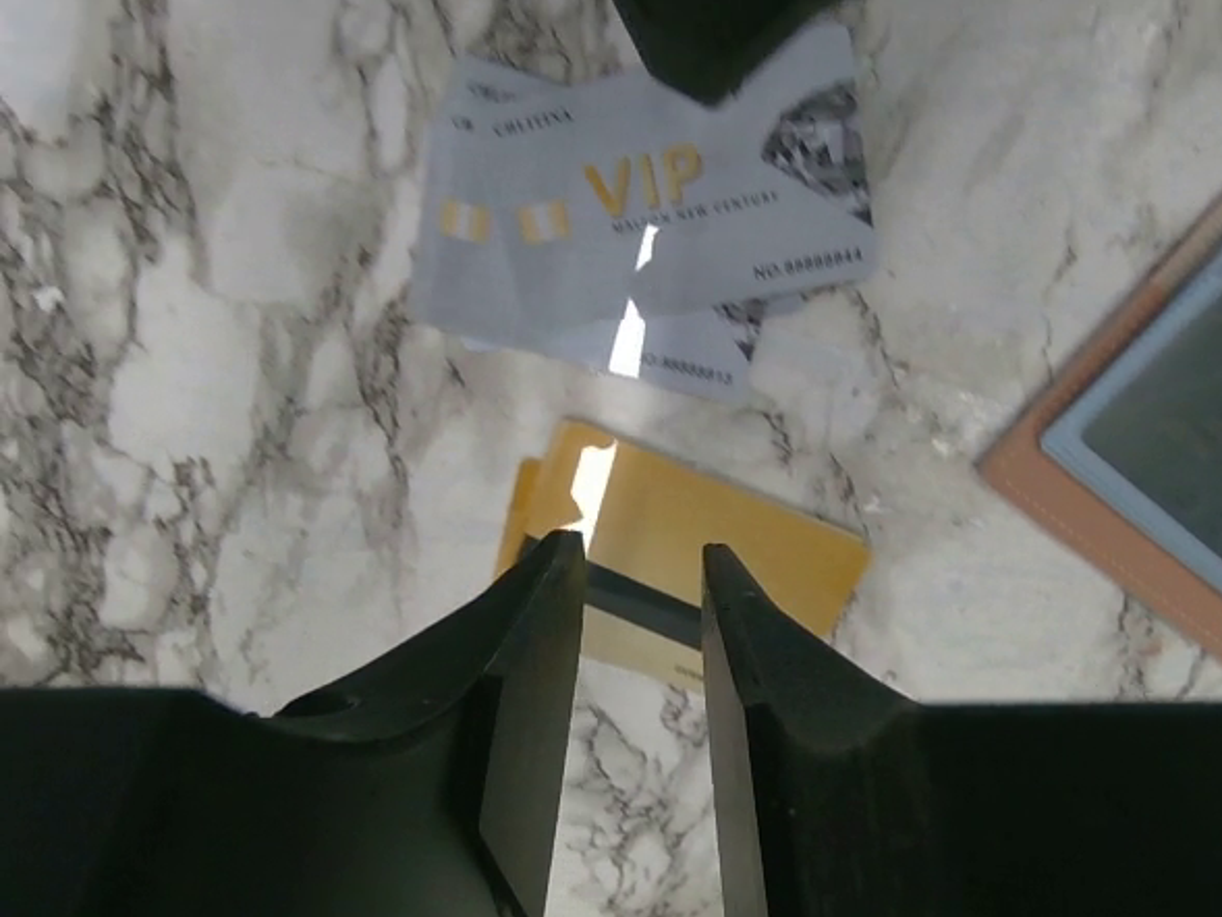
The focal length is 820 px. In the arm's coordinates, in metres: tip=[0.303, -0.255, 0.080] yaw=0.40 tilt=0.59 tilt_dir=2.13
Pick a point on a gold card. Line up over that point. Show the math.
Gold card: pixel (644, 509)
Going straight down, the gripper lands at: (671, 465)
Error right in the picture ≈ -0.007 m
Error up in the picture ≈ -0.012 m
Picture right, in the arm's axes = (cos(yaw), sin(yaw)) = (cos(0.40), sin(0.40)) = (0.921, 0.389)
Picture up, in the arm's axes = (-sin(yaw), cos(yaw)) = (-0.389, 0.921)
Move = error right * picture right + error up * picture up = -0.007 * (0.921, 0.389) + (-0.012) * (-0.389, 0.921) = (-0.002, -0.014) m
New position = tip + move = (0.303, -0.255) + (-0.002, -0.014) = (0.301, -0.269) m
Length of the move = sqrt((-0.002)^2 + (-0.014)^2) = 0.014 m
Already lined up (within 0.02 m)? 0.014 < 0.02, so yes
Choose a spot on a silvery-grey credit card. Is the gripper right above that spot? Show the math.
Silvery-grey credit card: pixel (577, 202)
Going straight down, the gripper lands at: (671, 465)
Error right in the picture ≈ -0.022 m
Error up in the picture ≈ 0.064 m
Picture right, in the arm's axes = (cos(yaw), sin(yaw)) = (cos(0.40), sin(0.40)) = (0.921, 0.389)
Picture up, in the arm's axes = (-sin(yaw), cos(yaw)) = (-0.389, 0.921)
Move = error right * picture right + error up * picture up = -0.022 * (0.921, 0.389) + 0.064 * (-0.389, 0.921) = (-0.045, 0.050) m
New position = tip + move = (0.303, -0.255) + (-0.045, 0.050) = (0.258, -0.205) m
Length of the move = sqrt((-0.045)^2 + 0.050^2) = 0.067 m
Lined up (within 0.02 m)? 0.067 >= 0.02, so no
